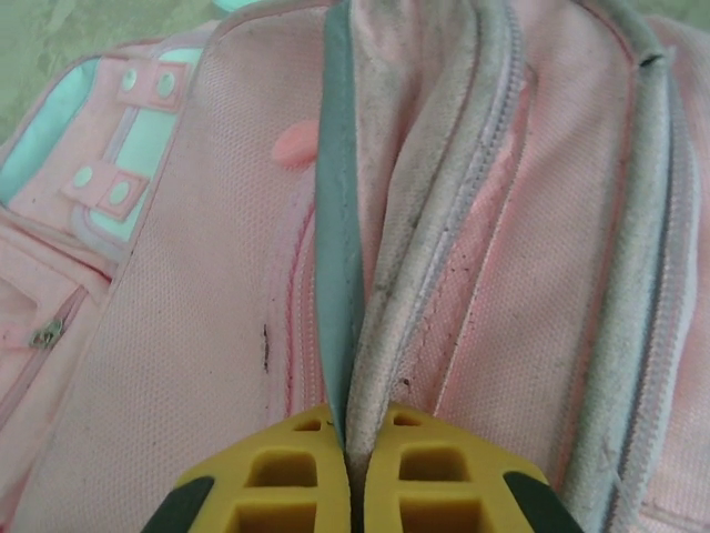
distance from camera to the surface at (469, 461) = 7 cm
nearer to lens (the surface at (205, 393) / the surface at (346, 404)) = the surface at (346, 404)
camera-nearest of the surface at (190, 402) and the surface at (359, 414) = the surface at (359, 414)
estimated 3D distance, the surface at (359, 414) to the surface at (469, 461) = 2 cm
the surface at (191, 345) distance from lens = 15 cm
